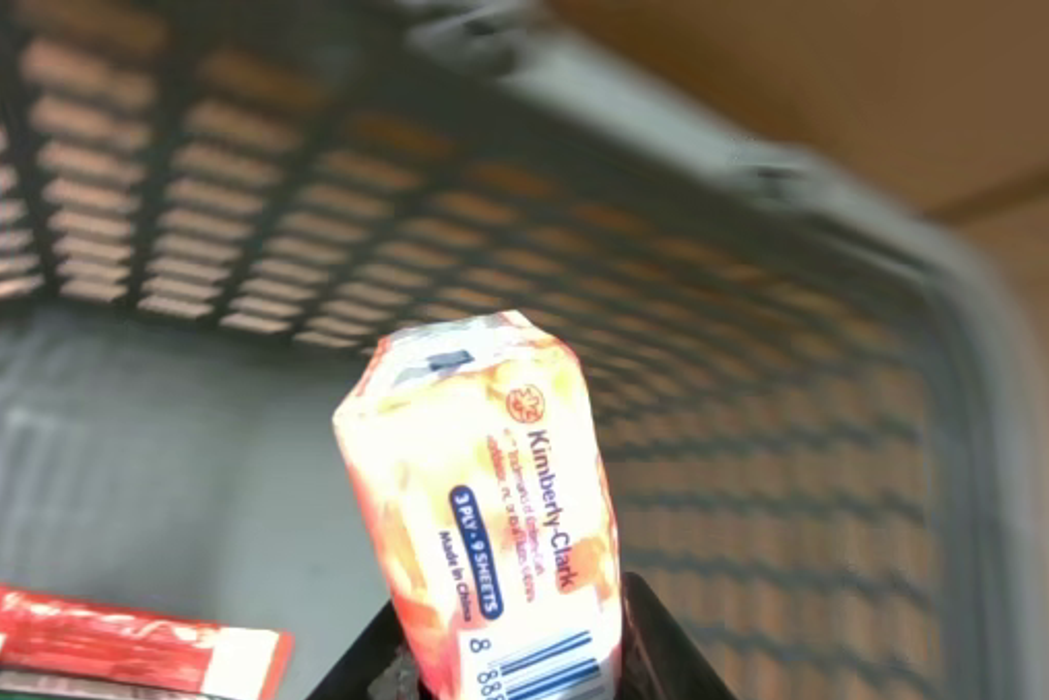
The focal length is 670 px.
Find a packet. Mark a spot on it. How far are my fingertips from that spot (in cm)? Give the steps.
Where the fingertips would meet: at (521, 611), depth ≈ 9.5 cm
Packet: at (465, 430), depth ≈ 6.9 cm
Ahead = object depth - fingertip depth = 6.9 - 9.5 = -2.6 cm
Right of the fingertips ≈ -0.5 cm
Down from the fingertips ≈ -2.8 cm
Straight-line distance = √(ahead² + right² + down²) = √((-2.6)² + (-0.5)² + (-2.8)²) = 3.9 cm
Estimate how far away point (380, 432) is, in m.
0.068
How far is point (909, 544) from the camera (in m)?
0.291
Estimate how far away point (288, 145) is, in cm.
20.2
